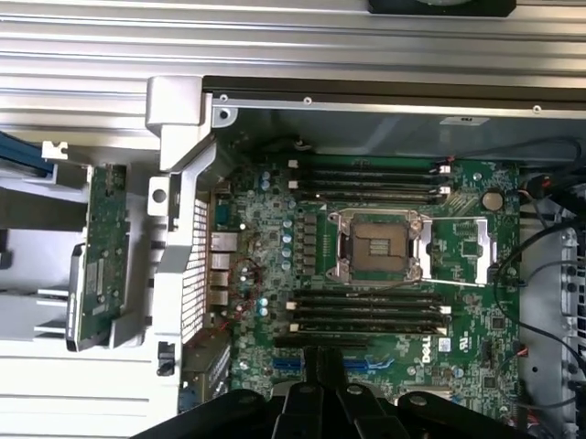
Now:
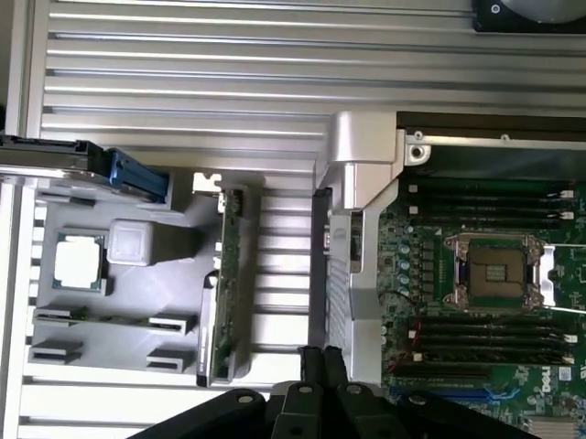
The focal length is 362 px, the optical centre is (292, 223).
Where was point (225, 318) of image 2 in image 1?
[102, 287]
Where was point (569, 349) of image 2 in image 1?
[446, 321]
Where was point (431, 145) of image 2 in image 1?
[238, 108]
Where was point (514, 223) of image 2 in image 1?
[397, 198]
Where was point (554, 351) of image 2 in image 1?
[434, 323]
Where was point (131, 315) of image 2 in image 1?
[27, 288]
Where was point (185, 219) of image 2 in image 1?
[81, 194]
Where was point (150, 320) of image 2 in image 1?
[39, 291]
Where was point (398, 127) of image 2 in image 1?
[205, 91]
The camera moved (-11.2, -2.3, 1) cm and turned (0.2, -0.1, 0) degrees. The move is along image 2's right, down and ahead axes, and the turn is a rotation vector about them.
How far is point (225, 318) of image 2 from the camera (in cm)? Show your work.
In image 1: (102, 287)
Lens distortion: small
With the camera's turn undone = (102, 287) rotated by (-0.2, 0.1, 0) degrees = (103, 288)
Shift in x = 103 - 225 = -122 px
Pixels from centre = 103 - 292 = -189 px
Depth = (focal length · move right - pixels from centre · move ahead) / shift = (362 · (-11.2) - (-189) · 1) / (-122) = (-4054.4 - (-189)) / (-122) = -3865.4 / (-122) = 31.7 cm
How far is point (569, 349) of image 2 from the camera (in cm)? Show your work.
In image 1: (446, 321)
Lens distortion: small
With the camera's turn undone = (446, 321) rotated by (-0.2, 0.1, 0) degrees = (447, 322)
Shift in x = 447 - 569 = -122 px
Pixels from centre = 447 - 292 = 155 px
Depth = (focal length · move right - pixels from centre · move ahead) / shift = (362 · (-11.2) - 155 · 1) / (-122) = (-4054.4 - 155) / (-122) = -4209.4 / (-122) = 34.5 cm
